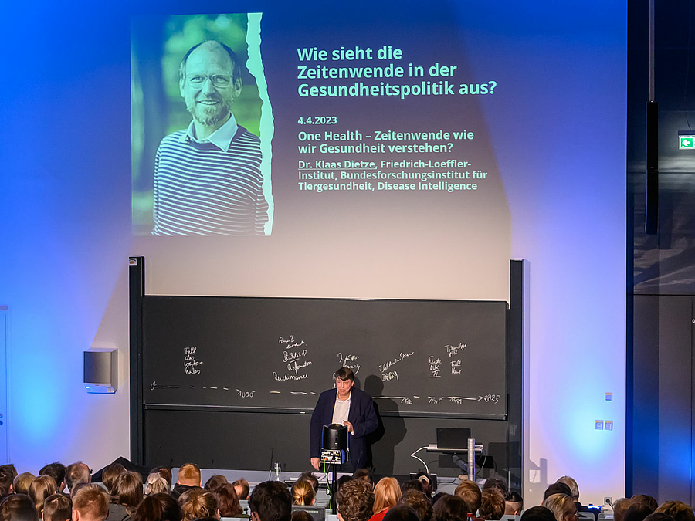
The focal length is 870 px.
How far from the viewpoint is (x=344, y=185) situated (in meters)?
7.79

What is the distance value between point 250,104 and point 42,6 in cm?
217

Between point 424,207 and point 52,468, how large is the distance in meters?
3.78

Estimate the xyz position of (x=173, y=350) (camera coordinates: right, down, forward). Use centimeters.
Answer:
(-159, 82, 794)

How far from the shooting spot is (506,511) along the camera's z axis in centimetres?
519

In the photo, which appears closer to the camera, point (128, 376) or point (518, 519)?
point (518, 519)

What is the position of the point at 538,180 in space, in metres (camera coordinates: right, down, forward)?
(1.66, -0.69, 7.56)

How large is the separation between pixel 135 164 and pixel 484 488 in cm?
463

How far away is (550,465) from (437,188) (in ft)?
8.61

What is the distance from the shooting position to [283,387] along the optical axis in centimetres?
778

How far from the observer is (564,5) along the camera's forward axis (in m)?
7.50

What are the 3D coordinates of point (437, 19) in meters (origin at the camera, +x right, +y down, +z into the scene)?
(0.79, -2.11, 7.62)

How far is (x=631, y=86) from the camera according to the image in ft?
25.2

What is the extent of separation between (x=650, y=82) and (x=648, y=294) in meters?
2.07

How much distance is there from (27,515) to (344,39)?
510 centimetres

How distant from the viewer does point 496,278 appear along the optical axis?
7.61 m

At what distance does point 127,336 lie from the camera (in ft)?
26.5

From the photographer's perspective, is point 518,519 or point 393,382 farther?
point 393,382

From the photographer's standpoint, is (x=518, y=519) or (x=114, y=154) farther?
(x=114, y=154)

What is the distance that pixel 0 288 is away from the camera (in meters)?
8.17

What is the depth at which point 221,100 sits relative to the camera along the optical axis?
794 centimetres
